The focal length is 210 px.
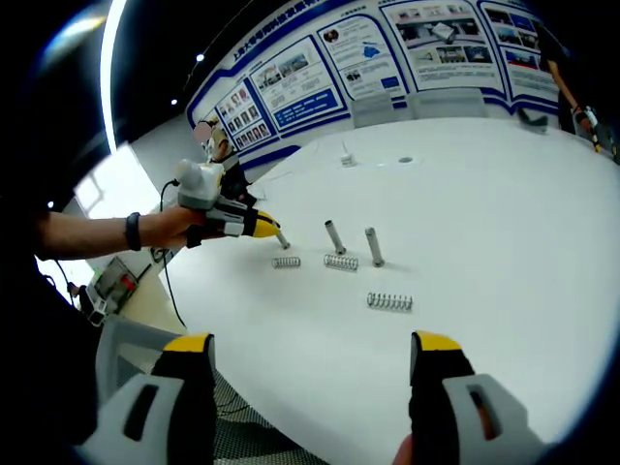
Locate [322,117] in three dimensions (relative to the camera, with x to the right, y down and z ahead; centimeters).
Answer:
(10.9, -151.9, 221.1)

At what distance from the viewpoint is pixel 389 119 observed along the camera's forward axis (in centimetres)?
158.2

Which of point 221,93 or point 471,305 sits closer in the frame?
point 471,305

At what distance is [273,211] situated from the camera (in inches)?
21.32

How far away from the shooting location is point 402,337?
17.4cm

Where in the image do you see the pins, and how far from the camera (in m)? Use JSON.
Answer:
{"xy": [334, 237], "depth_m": 0.289}

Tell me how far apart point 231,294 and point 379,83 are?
2.243 meters

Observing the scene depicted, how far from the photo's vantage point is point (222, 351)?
0.243 m

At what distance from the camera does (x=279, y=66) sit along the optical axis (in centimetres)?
185.7

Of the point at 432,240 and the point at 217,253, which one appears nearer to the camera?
the point at 432,240

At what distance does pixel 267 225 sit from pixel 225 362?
0.227 metres

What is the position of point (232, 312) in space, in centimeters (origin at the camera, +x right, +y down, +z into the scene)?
(-13.1, 11.9, 30.1)

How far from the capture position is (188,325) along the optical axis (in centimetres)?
31.6

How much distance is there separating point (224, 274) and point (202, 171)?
0.227 m

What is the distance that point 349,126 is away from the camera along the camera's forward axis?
7.003 feet

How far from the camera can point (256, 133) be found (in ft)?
9.555

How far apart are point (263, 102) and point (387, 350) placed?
10.342 ft
